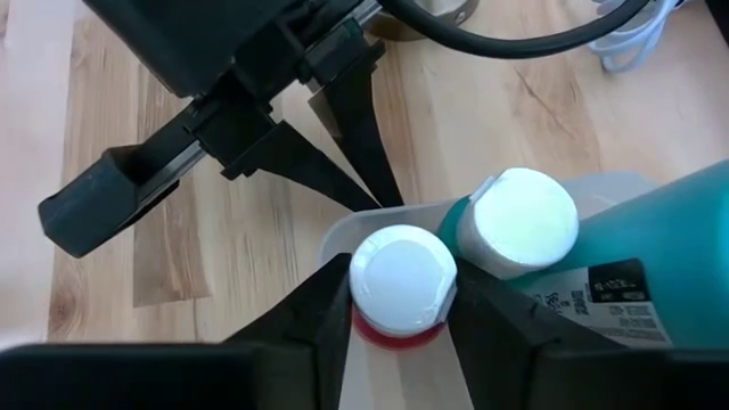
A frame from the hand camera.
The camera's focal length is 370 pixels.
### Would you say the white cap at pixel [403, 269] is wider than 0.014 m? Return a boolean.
True

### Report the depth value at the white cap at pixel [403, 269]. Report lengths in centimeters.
About 9.0 cm from the camera.

